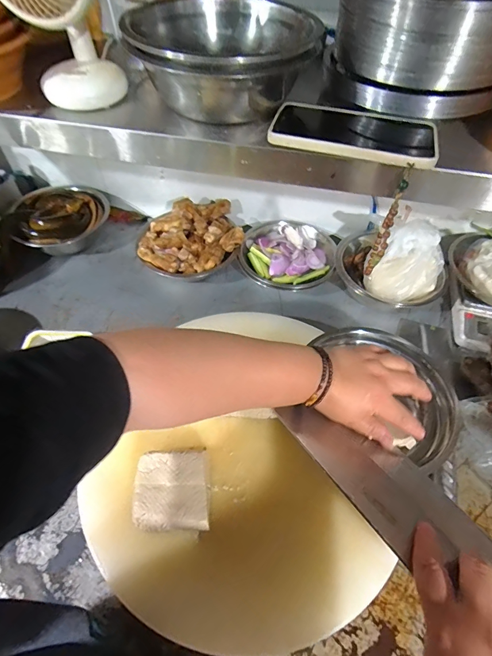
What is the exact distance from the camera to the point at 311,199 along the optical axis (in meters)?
0.687

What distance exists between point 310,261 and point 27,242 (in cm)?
54.6

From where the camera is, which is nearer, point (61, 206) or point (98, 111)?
point (98, 111)

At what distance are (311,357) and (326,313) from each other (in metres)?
0.332

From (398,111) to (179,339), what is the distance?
37.1 cm

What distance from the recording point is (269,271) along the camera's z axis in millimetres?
650

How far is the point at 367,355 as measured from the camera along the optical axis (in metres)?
0.366

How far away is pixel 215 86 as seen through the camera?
0.360 metres

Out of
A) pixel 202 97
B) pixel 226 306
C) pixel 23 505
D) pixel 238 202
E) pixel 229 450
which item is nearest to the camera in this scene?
pixel 23 505

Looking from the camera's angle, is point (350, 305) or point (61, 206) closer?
point (350, 305)

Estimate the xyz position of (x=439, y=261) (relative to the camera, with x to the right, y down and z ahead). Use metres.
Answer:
(0.318, -0.109, 0.567)

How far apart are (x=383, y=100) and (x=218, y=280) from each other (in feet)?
1.329

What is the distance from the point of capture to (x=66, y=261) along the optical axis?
718 millimetres

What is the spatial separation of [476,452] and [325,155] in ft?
1.461

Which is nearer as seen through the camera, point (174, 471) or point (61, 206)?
point (174, 471)

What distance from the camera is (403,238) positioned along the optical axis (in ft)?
1.882

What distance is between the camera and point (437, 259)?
567 millimetres

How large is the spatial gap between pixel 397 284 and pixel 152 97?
44.9 cm

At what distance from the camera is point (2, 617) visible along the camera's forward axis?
0.185 meters

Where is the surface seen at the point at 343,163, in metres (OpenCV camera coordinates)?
(0.100, -0.168, 0.352)

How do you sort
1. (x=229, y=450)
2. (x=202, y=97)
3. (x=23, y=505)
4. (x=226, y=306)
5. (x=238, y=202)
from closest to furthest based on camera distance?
(x=23, y=505)
(x=202, y=97)
(x=229, y=450)
(x=226, y=306)
(x=238, y=202)

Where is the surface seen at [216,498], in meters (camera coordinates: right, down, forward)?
(-0.035, 0.204, 0.412)

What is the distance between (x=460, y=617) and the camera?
219mm
